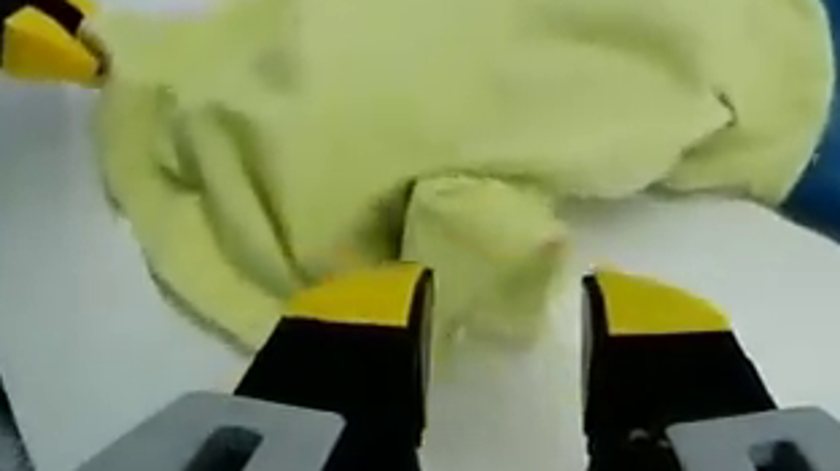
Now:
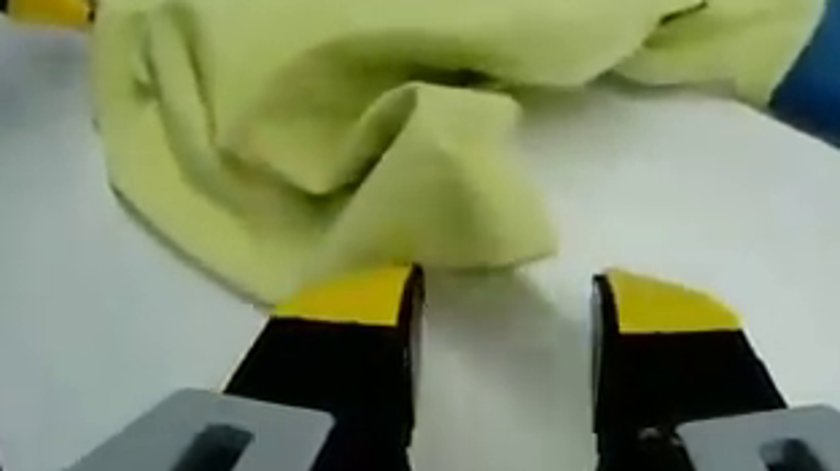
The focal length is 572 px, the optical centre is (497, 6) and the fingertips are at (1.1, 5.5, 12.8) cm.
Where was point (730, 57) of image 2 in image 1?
[746, 161]
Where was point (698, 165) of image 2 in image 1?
[726, 261]
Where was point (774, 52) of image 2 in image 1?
[785, 156]
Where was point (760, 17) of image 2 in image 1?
[771, 120]
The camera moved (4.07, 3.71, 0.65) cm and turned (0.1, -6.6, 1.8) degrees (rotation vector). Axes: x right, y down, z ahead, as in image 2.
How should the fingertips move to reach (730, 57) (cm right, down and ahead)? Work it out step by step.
Match in image 1: (746, 161)
Lens distortion: too large to triangulate
Estimated depth ≈ 16.0 cm
Right of the camera ≈ 7.0 cm
Down from the camera ≈ 1.5 cm
From the fingertips = (right, down, depth) - fingertips = (7.0, 1.5, 16.0) - (1.1, 5.5, 12.8) = (5.9, -4.0, 3.2) cm
Would closing now pinch that exact spot? no
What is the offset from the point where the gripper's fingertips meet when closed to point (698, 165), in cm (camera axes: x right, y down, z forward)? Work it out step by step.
Match in image 1: (726, 261)
Lens distortion: too large to triangulate
Estimated depth ≈ 14.1 cm
Right of the camera ≈ 5.3 cm
Down from the camera ≈ 4.2 cm
From the fingertips = (right, down, depth) - fingertips = (5.3, 4.2, 14.1) - (1.1, 5.5, 12.8) = (4.2, -1.3, 1.3) cm
Would closing now pinch that exact spot? maybe
